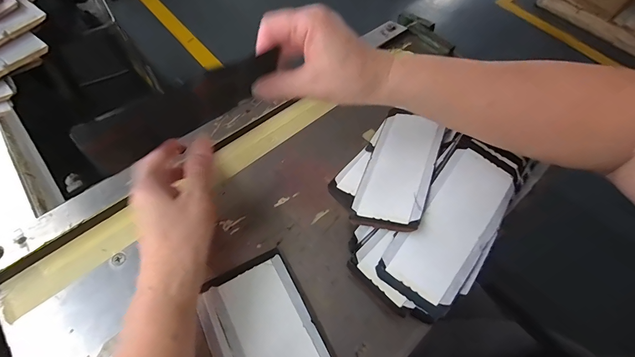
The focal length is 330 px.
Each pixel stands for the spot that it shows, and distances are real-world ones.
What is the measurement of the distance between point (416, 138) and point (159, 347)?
30.1 centimetres

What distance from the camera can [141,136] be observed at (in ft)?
1.05

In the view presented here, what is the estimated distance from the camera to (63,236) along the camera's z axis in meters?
0.31

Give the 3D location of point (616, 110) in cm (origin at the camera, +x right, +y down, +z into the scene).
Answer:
(22.6, -5.2, 24.7)

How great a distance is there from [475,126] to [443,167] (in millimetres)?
53

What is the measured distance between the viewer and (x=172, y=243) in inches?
9.04

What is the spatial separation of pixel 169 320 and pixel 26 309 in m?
0.17

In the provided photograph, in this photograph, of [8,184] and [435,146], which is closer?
[435,146]

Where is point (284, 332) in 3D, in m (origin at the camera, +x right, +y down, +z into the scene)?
(-0.028, 0.129, 0.274)

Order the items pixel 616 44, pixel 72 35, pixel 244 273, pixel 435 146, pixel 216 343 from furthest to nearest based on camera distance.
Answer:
pixel 616 44
pixel 72 35
pixel 435 146
pixel 244 273
pixel 216 343

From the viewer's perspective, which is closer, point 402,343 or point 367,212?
point 402,343

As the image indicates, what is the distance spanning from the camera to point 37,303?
0.28m

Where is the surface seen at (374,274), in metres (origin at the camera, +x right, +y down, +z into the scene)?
(0.052, 0.089, 0.301)

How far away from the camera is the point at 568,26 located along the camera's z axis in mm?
2067

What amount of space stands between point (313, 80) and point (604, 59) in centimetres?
258.4

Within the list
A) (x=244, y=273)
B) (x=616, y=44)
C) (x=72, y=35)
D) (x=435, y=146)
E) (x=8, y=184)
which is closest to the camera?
(x=244, y=273)

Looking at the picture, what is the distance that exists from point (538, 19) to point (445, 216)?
7.733 feet

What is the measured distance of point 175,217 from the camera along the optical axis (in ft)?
0.79

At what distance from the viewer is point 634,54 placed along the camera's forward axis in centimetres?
191.2

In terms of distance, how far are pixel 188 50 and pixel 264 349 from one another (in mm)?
1939

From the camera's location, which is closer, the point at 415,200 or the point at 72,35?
the point at 415,200

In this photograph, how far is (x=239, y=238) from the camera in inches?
12.65

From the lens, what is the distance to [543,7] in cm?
211.7
